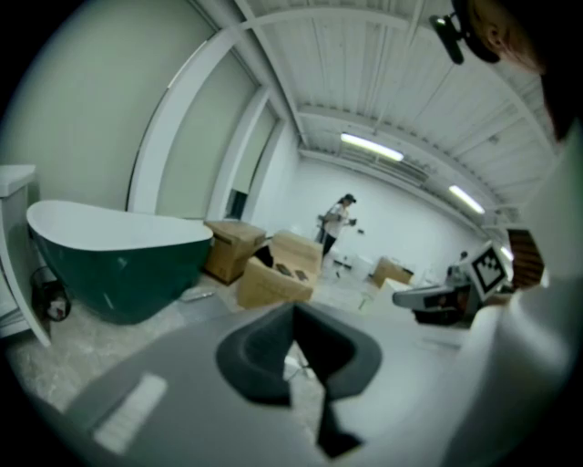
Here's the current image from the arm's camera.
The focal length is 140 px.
depth at the spot at pixel (x=261, y=175)	2.37 m
farthest of the spot at pixel (x=316, y=263) and the spot at pixel (x=200, y=309)	the spot at pixel (x=316, y=263)
closer: the spot at pixel (x=225, y=244) or the spot at pixel (x=296, y=144)	the spot at pixel (x=225, y=244)
the spot at pixel (x=348, y=198) minus the spot at pixel (x=210, y=265) depth	1.05 m
